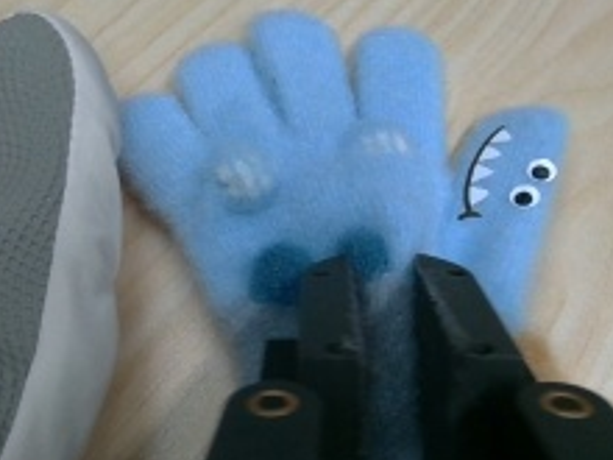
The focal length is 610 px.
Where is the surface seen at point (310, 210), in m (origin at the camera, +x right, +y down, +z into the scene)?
(0.001, -0.003, 0.103)

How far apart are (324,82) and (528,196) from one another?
0.151ft

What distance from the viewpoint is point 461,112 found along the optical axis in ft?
0.444

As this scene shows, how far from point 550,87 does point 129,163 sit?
0.324ft

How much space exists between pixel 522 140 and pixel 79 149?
0.087 metres

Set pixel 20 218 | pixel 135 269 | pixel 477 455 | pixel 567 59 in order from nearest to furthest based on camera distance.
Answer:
1. pixel 477 455
2. pixel 20 218
3. pixel 135 269
4. pixel 567 59

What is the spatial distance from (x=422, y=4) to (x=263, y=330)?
0.103 m

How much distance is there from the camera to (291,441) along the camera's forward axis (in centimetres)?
6.2

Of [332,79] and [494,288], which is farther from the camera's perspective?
[332,79]

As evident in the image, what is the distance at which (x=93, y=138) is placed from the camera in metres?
0.107

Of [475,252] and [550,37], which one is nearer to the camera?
[475,252]

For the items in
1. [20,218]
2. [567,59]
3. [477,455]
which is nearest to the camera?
[477,455]

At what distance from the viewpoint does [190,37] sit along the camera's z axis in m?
0.150

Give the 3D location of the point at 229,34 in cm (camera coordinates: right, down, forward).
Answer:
(-1.8, -4.7, 15.1)

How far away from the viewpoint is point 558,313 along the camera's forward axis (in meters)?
0.116

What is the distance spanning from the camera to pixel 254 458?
0.059 meters

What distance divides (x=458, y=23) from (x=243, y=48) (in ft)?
0.186

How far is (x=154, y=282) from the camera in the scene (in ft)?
0.384

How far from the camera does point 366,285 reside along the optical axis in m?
0.097

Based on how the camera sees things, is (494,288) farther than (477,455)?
Yes

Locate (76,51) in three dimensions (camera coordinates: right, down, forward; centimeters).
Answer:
(-4.1, -3.2, 11.2)

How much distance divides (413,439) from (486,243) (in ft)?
0.118

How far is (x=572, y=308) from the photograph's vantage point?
117mm
